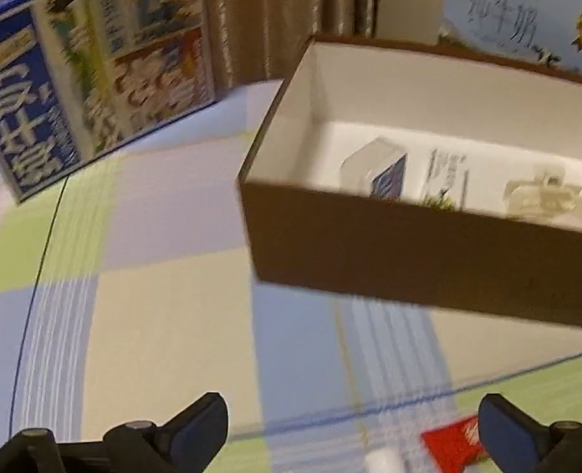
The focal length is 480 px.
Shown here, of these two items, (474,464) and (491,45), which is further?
(491,45)

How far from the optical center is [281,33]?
4.894 ft

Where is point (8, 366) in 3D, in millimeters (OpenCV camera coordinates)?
(-261, 109, 369)

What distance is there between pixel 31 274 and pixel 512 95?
0.540 metres

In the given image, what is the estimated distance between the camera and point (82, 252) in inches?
17.79

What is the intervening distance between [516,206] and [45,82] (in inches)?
19.70

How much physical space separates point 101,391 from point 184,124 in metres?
0.346

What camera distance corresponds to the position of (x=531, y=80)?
447mm

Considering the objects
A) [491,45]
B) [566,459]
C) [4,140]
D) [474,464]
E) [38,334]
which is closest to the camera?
[566,459]

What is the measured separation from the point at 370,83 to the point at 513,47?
19.2 centimetres

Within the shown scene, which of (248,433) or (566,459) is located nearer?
(566,459)

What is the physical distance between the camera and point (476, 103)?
19.32 inches

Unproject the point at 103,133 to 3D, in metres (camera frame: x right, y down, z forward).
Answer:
(-0.222, -0.124, 0.527)

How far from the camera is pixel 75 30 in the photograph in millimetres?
423

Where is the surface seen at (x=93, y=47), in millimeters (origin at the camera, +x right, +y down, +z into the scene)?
(-212, -202, 449)

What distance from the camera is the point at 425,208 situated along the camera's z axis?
301 millimetres

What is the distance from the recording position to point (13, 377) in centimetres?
36.2

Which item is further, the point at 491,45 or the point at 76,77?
the point at 491,45

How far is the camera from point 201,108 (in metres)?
0.594

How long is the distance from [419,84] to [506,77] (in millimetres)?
95

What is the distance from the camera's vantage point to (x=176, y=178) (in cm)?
51.3

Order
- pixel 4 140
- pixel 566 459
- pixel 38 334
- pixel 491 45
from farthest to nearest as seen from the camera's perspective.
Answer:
pixel 491 45 > pixel 4 140 > pixel 38 334 > pixel 566 459

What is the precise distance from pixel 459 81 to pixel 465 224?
0.246 m
